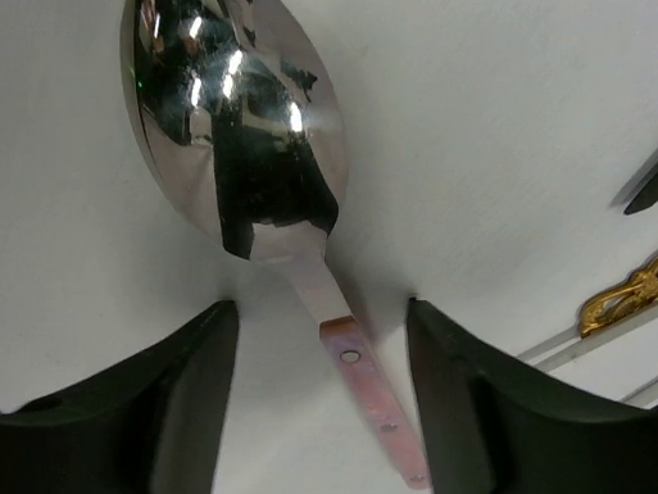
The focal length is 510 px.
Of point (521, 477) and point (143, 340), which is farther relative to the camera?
point (143, 340)

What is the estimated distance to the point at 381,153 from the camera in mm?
117

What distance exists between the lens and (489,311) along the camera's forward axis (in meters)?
0.15

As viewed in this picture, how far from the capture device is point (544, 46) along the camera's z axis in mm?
103

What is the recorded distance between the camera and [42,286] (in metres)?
0.14

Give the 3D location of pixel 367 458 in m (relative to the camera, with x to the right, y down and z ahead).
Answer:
(0.016, 0.086, 0.208)

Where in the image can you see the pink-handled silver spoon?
[235, 113]

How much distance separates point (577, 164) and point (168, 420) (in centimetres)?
10.7

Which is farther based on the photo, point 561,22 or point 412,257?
point 412,257

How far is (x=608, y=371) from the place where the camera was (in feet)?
0.58

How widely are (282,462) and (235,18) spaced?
6.97 inches

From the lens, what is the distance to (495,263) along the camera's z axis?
0.14m

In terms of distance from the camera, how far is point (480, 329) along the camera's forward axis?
0.16 m

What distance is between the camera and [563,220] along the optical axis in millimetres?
133

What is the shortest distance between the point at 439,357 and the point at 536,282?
0.186ft

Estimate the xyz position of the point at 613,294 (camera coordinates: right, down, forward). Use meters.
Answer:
(0.085, 0.014, 0.151)

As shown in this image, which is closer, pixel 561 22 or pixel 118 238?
pixel 561 22

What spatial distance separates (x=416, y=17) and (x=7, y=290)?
0.13 meters
